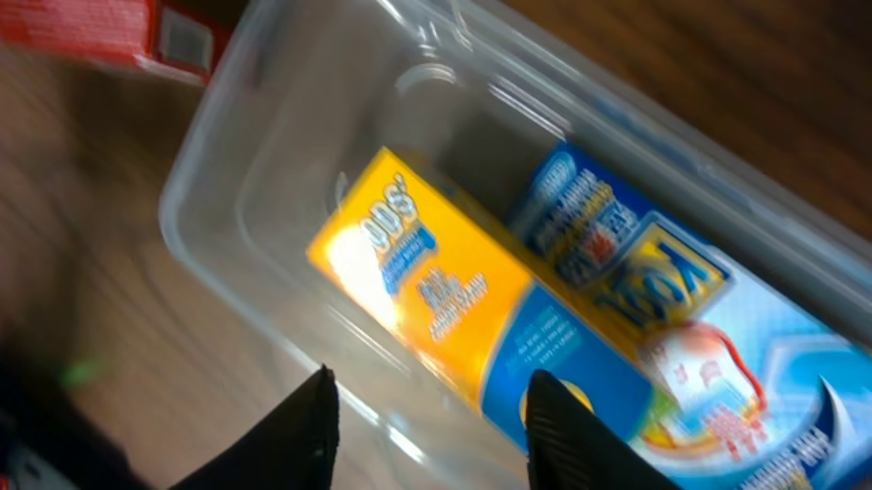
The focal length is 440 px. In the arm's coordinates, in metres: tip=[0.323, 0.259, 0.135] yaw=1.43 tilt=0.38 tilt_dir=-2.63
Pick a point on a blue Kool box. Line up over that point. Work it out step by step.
Blue Kool box: pixel (758, 415)
Where the gripper would land: (478, 312)
Offset right in the picture ≈ 0.114 m
Offset up in the picture ≈ -0.048 m
Picture right, in the arm's axes = (cos(yaw), sin(yaw)) = (cos(1.43), sin(1.43)) = (0.140, 0.990)
Picture up, in the arm's axes = (-sin(yaw), cos(yaw)) = (-0.990, 0.140)
Move = offset right * picture right + offset up * picture up = 0.114 * (0.140, 0.990) + (-0.048) * (-0.990, 0.140) = (0.063, 0.106) m
New position = tip + move = (0.323, 0.259) + (0.063, 0.106) = (0.386, 0.365) m
Distance to move = sqrt(0.063^2 + 0.106^2) = 0.123 m
Lined up already (within 0.02 m)? 0.123 >= 0.02, so no
